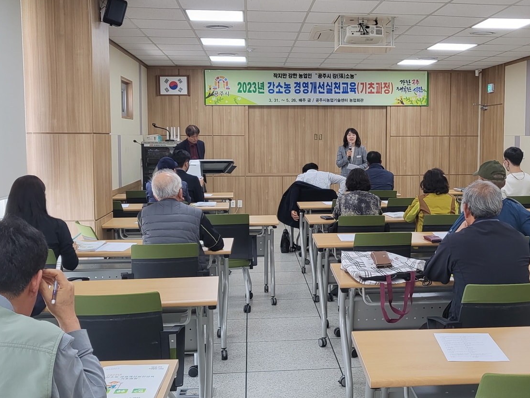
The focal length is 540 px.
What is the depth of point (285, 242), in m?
7.504
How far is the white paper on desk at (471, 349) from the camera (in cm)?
204.3
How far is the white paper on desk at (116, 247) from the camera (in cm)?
397.7
